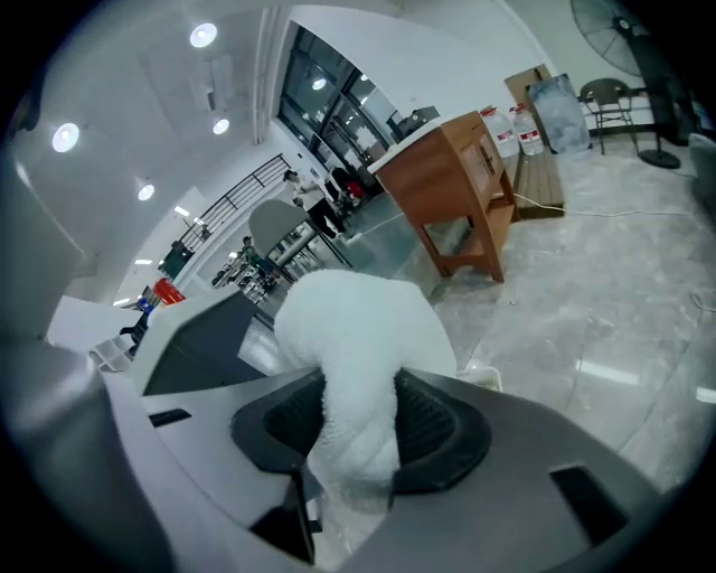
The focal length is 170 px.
Looking at this photo, what's the depth of the surface at (x=463, y=219), in m?
Answer: 1.11 m
Tell me the distance from the camera to the surface at (x=440, y=186). Answer in m.
Answer: 0.58 m
Between the surface at (x=346, y=174) and the surface at (x=337, y=135), what's closest to the camera?
Answer: The surface at (x=337, y=135)
If you stretched a string from the surface at (x=337, y=135) straight to the surface at (x=482, y=339), how long would it be, in m?
Answer: 5.31 m
How far back from the lens is the surface at (x=265, y=266), in m?
Answer: 4.89 m
please estimate depth for the surface at (x=361, y=180)
Answer in m.
Answer: 4.47 m
